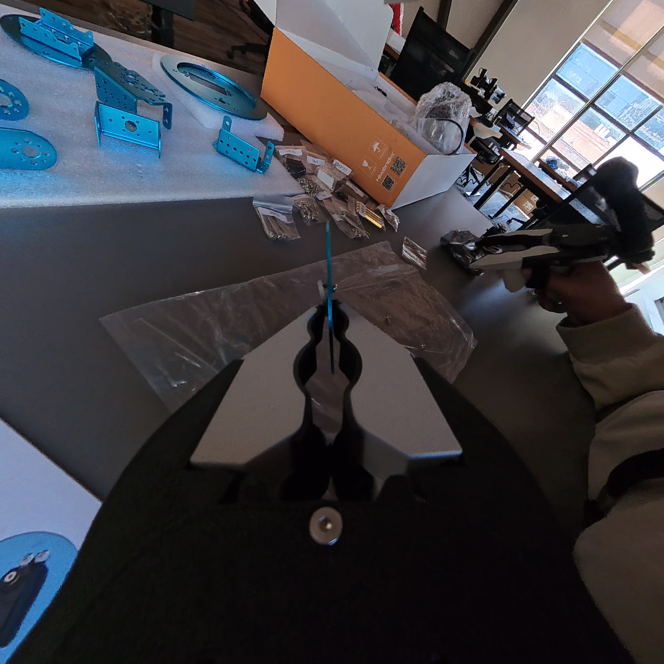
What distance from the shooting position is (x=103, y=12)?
3.776ft

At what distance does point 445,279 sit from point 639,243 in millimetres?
215

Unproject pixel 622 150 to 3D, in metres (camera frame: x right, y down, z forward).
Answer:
(4.428, -2.763, 4.244)

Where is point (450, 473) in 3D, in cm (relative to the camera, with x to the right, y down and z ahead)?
(2.6, 3.2, 6.2)

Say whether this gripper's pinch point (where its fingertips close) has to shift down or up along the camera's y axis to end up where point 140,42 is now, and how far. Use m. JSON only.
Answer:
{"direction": "up", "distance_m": 0.365}

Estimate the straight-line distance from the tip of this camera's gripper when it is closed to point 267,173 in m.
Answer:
0.249

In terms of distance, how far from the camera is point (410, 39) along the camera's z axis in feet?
5.720

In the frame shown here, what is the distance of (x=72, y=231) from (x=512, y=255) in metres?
0.456

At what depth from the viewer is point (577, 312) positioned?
376 millimetres

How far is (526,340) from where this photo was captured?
0.393 meters

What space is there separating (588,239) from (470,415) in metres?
0.415

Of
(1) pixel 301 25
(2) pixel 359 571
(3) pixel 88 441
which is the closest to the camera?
(2) pixel 359 571

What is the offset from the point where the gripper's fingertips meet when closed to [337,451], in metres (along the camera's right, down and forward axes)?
(0.004, 0.091, 0.025)

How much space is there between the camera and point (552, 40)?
4190mm

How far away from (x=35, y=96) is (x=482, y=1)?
277.35 inches

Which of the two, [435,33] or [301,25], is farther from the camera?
[435,33]

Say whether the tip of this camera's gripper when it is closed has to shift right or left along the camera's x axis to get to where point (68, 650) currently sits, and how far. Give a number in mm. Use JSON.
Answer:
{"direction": "left", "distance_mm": 36}

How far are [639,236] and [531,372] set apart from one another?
196 mm

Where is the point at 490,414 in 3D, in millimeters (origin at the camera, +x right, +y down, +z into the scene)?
(154, 80, 269)

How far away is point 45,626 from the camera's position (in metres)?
0.042

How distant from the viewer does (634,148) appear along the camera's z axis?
4.205 metres

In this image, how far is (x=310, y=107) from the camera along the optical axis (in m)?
0.410

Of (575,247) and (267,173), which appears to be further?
(575,247)

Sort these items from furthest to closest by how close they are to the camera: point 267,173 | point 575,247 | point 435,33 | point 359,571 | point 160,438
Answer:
point 435,33, point 575,247, point 267,173, point 160,438, point 359,571

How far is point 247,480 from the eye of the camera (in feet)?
0.198

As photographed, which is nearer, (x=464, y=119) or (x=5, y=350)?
(x=5, y=350)

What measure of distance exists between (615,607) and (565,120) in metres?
6.673
